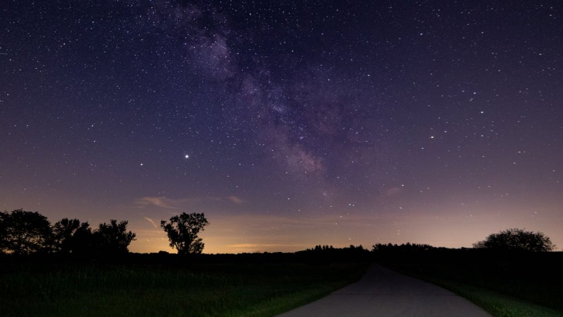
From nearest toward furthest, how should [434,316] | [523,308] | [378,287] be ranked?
[434,316] < [523,308] < [378,287]

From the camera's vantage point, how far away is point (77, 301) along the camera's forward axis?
46.1ft

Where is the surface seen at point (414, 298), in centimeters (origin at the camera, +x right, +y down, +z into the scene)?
(564, 594, 1480)

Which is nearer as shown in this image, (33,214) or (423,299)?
(423,299)

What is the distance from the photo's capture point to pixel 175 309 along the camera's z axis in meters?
12.2

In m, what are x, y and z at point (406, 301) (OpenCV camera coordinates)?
(4.93, 5.66, 13.82)

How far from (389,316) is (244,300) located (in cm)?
621

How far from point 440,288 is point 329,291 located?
24.4ft

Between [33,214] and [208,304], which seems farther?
[33,214]

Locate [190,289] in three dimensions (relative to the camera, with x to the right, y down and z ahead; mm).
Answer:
(-5181, 7429, 19781)

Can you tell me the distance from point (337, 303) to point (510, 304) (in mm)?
7014

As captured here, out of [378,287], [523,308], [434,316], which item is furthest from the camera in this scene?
[378,287]

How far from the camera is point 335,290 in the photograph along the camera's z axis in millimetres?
18406

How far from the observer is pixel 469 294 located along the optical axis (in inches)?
637

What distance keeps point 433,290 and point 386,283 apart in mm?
4763

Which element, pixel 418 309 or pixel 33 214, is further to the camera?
pixel 33 214

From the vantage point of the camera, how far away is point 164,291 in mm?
18594

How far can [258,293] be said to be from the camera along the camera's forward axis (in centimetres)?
1694

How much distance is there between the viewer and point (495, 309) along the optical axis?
39.1 ft

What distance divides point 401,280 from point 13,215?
7408 centimetres

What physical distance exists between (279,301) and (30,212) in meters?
77.3

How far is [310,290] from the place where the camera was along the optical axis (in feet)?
56.5

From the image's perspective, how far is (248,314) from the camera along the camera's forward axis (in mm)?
10688
